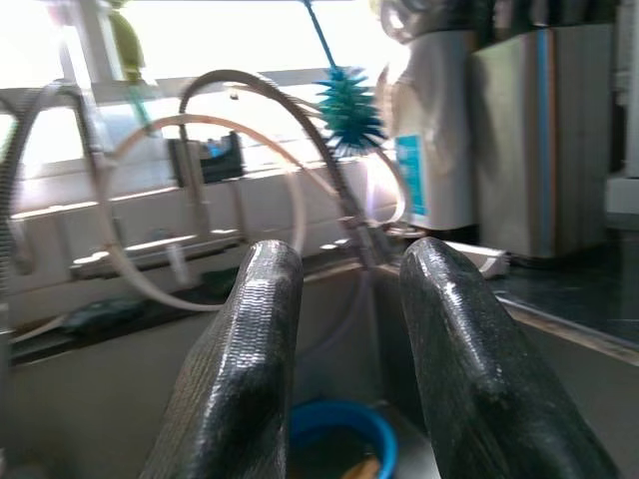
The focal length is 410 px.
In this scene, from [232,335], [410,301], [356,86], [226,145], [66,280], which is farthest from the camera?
[226,145]

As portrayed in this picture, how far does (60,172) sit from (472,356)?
50.6 centimetres

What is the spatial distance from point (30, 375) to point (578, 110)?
58.8cm

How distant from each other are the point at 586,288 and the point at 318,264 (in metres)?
0.298

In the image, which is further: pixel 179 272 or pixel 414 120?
pixel 414 120

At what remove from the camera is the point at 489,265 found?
393 millimetres

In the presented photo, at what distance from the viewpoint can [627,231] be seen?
46.4cm

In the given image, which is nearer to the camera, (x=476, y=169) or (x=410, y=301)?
(x=410, y=301)

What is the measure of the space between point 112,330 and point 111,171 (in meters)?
0.165

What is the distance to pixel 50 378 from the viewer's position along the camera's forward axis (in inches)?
15.06

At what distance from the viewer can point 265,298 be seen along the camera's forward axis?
0.071 meters

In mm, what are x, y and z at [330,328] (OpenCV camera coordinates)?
(9, 115, 516)

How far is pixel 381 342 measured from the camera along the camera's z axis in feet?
1.737

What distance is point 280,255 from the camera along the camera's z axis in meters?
0.093

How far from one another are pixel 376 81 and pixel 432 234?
0.213m

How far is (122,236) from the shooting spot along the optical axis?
43.3cm

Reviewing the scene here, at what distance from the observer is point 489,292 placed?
7.4 cm

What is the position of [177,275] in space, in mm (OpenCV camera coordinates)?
(-152, 36, 406)

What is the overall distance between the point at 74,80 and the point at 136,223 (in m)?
0.158

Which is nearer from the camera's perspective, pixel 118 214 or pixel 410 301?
pixel 410 301

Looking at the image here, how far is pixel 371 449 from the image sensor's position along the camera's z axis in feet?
1.498

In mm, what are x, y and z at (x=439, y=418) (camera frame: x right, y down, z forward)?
(21, 33, 72)

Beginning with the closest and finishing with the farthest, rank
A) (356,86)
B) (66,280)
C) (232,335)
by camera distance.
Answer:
(232,335)
(356,86)
(66,280)
